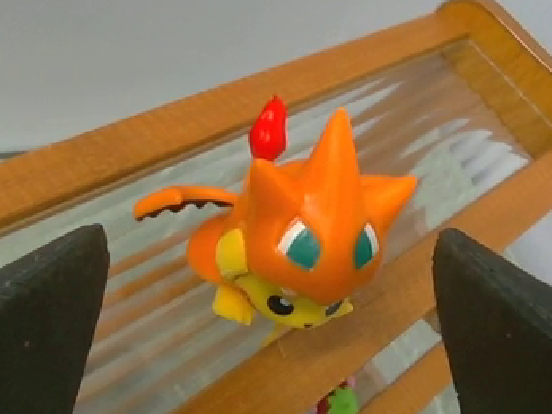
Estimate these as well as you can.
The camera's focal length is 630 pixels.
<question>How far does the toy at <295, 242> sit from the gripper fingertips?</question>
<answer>Approximately 2.0cm.</answer>
